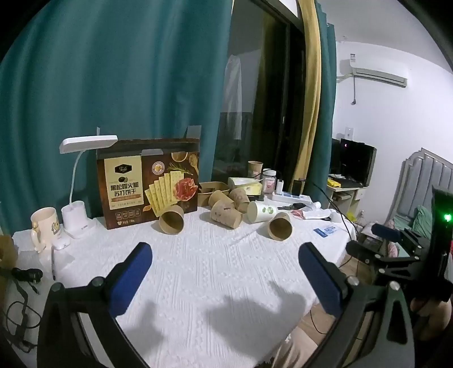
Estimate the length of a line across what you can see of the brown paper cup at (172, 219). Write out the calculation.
True size: about 7.5 cm
Opposite edges: (158, 219), (183, 219)
Size in pixels = 183 - 158 = 25 px
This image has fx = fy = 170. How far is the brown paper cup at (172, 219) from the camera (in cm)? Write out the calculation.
Distance = focal length * true size / size in pixels = 170 * 7.5 / 25 = 51.0 cm
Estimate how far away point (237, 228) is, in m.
0.541
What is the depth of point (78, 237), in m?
0.358
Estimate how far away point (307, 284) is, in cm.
32.3
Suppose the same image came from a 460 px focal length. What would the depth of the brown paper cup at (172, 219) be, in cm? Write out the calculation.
Distance = focal length * true size / size in pixels = 460 * 7.5 / 25 = 138.0 cm
